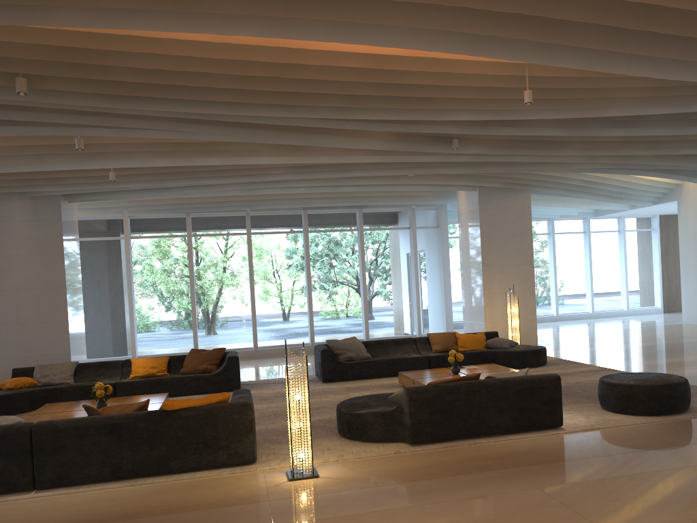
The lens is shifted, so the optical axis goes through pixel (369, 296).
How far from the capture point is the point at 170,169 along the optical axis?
10.0 m

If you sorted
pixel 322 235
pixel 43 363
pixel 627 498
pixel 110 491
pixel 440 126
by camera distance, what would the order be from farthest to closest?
1. pixel 322 235
2. pixel 43 363
3. pixel 440 126
4. pixel 110 491
5. pixel 627 498

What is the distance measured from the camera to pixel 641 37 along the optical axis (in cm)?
553

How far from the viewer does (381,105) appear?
266 inches

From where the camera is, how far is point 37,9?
13.4 ft

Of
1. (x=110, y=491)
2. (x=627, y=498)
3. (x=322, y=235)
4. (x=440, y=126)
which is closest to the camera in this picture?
(x=627, y=498)

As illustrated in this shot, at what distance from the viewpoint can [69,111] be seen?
20.9ft

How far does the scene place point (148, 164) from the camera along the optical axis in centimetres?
877

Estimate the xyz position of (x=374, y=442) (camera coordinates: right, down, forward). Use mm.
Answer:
(54, 1485, 6115)

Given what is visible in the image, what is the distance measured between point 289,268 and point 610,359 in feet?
25.2

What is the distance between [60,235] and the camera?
1124 centimetres

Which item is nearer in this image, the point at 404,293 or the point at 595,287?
the point at 404,293

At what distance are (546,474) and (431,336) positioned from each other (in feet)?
20.5

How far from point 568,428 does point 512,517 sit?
2454 mm

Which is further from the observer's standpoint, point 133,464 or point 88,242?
point 88,242

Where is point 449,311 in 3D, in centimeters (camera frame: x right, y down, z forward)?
(207, 39, 1559)

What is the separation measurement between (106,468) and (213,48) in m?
3.95

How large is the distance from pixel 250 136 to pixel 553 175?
312 inches

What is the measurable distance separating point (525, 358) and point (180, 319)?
817 cm

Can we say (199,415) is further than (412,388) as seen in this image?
No

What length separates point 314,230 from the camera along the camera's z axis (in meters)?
14.9

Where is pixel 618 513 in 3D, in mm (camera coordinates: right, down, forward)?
(1669, 1453, 4047)

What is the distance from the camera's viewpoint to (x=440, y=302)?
51.7ft
